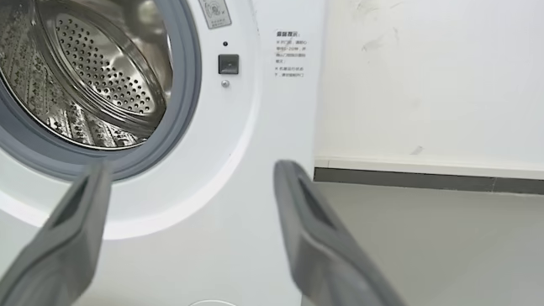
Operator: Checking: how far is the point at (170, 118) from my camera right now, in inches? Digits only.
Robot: 19.1
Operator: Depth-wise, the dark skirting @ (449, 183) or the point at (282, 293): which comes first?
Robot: point at (282, 293)
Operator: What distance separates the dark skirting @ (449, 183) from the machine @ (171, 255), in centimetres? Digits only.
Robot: 83.5
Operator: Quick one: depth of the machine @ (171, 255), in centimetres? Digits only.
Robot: 56.0
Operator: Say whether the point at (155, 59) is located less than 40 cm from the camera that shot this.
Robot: No
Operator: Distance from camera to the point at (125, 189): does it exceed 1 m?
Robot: No
